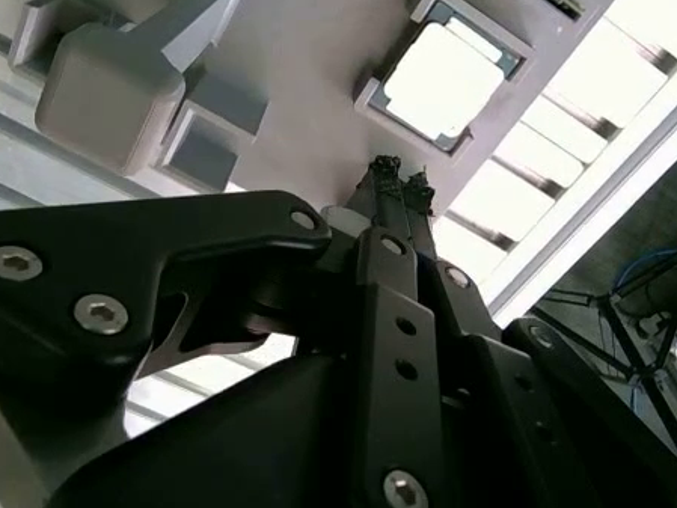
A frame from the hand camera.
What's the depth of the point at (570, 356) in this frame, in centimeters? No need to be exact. About 12 centimeters.
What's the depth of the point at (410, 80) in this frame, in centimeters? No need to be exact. About 27 centimeters.
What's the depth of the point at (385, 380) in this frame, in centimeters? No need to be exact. About 8 centimeters.
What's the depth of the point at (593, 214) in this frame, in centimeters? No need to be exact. About 33 centimeters.
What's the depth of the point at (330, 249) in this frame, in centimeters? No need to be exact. About 12 centimeters.
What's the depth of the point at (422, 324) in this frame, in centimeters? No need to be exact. About 10 centimeters.
